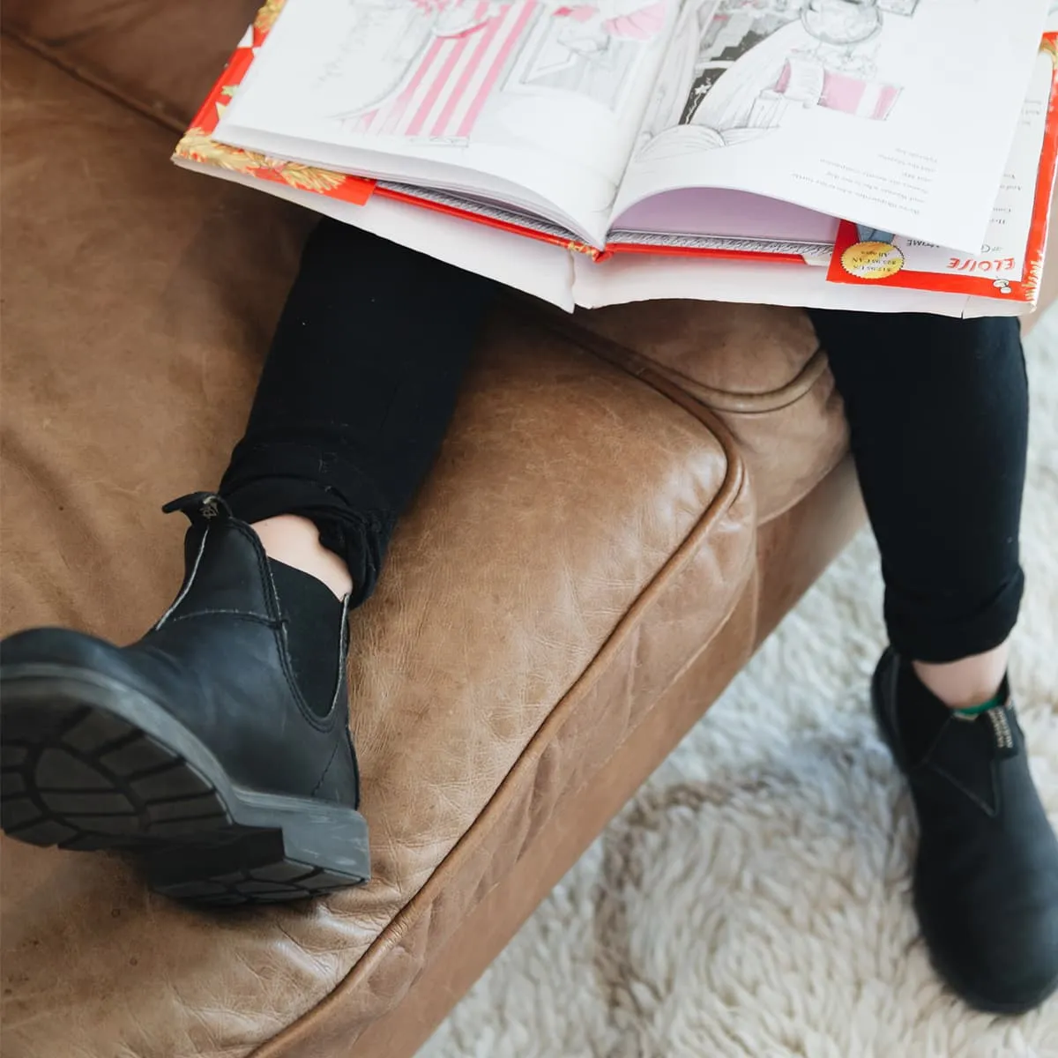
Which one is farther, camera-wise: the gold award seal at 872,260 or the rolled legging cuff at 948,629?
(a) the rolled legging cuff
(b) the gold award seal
a
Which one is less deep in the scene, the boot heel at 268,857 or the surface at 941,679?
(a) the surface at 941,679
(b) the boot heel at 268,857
b
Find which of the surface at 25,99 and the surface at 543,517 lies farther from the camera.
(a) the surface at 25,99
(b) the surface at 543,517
a
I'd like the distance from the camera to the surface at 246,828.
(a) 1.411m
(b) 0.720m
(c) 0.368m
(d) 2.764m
b
